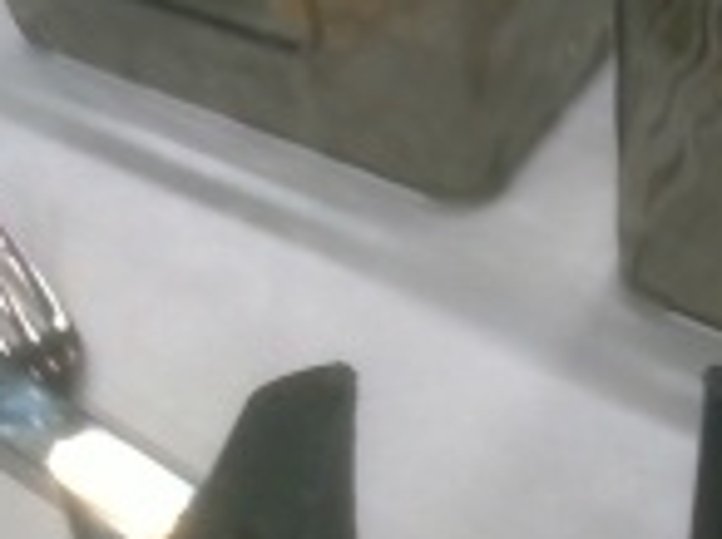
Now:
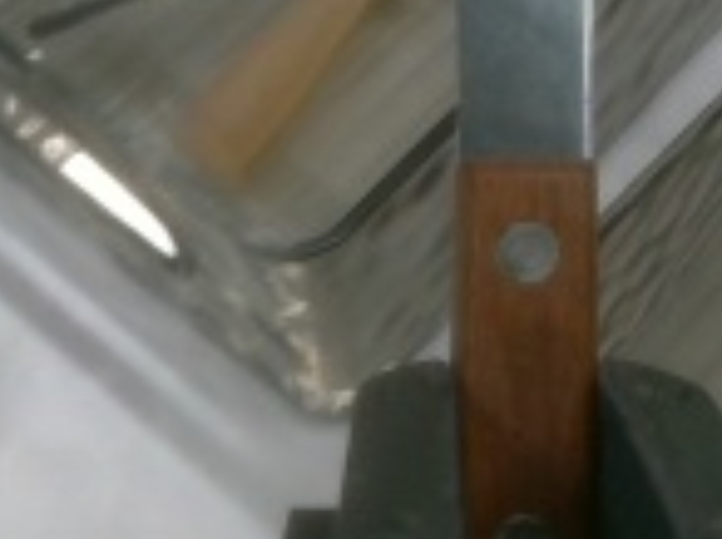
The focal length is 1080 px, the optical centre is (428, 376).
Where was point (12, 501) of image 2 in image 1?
[163, 321]
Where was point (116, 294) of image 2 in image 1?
[241, 149]
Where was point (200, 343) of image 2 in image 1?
[328, 171]
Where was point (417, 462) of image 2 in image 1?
on the gripper
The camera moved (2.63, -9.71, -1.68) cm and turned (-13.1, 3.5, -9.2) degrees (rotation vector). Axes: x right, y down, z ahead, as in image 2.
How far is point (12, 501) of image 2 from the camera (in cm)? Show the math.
In image 1: (163, 321)
Lens distortion: small
With the camera's turn undone = (163, 321) rotated by (13.1, -3.5, 9.2) degrees = (112, 13)
Parallax in y = 13 - 501 = -488 px
Pixels from centre = 13 - 376 = -363 px
Depth = (focal length × move down - pixels from centre × move ahead) / parallax = (1080 × (-9.71) - (-363) × (-1.68)) / (-488) = (-10486.8 - 609.84) / (-488) = -11096.64 / (-488) = 22.7 cm
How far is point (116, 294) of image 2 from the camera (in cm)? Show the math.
In image 1: (241, 149)
Lens distortion: small
With the camera's turn undone = (241, 149) rotated by (13.1, -3.5, 9.2) degrees = (217, -167)
Parallax in y = -167 - 294 = -461 px
Pixels from centre = -167 - 376 = -543 px
Depth = (focal length × move down - pixels from centre × move ahead) / parallax = (1080 × (-9.71) - (-543) × (-1.68)) / (-461) = (-10486.8 - 912.24) / (-461) = -11399.04 / (-461) = 24.7 cm
